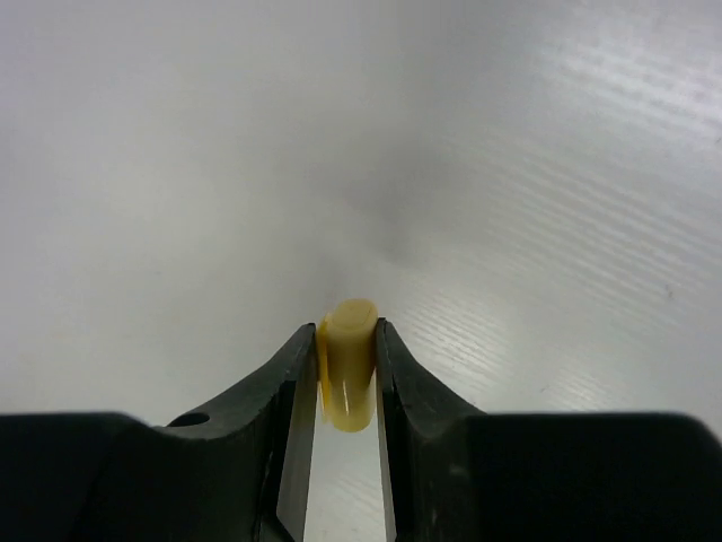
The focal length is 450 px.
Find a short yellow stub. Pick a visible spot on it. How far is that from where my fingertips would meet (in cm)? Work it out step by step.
Where the fingertips would meet: at (347, 332), depth ≈ 14.9 cm
Short yellow stub: at (348, 359), depth ≈ 10.9 cm
Ahead = object depth - fingertip depth = 10.9 - 14.9 = -4.0 cm
Right of the fingertips ≈ 0.1 cm
Down from the fingertips ≈ 0.2 cm
Straight-line distance = √(ahead² + right² + down²) = √((-4.0)² + 0.1² + 0.2²) = 4.0 cm
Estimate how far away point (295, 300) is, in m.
0.230
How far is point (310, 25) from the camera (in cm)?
18.7
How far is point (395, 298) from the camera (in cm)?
21.4
